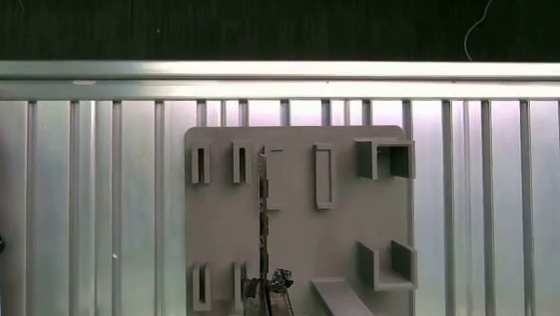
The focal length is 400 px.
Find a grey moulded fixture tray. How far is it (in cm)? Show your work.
Pixel: (338, 214)
Opposite edges: (185, 231), (409, 229)
Size in the image = sqrt((409 - 185)**2 + (231 - 229)**2) = 224 px
Physical size ~ 21.0 cm
Depth = focal length * physical size / size in the image = 400 * 21.0 / 224 = 37.5 cm
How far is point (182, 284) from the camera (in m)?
0.368
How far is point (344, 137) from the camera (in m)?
0.372
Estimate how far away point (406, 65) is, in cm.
38.3
